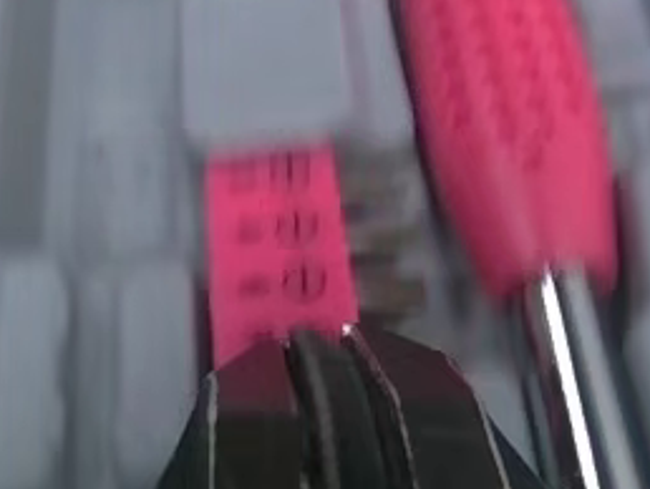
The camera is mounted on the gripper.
Input: Tell me the distance from the viewpoint to point (510, 18). A rough figure will do. Tell me briefly.
Output: From where the picture was taken, point (510, 18) is about 12 centimetres away.
Input: Compute the norm of the vector from point (510, 18) to point (172, 487). A rough figure will do. Tell me briefly.
Output: As the crow flies, point (510, 18) to point (172, 487) is 8 centimetres.
Input: How far away does point (39, 429) sit from the point where this was shot? A rough figure will do. Tell me briefly.
Output: The estimated depth of point (39, 429) from the camera is 11 centimetres.
Input: Give me the depth of point (384, 61). A rough figure will do. Tell me briefly.
Output: The z-distance from the camera to point (384, 61) is 13 centimetres.
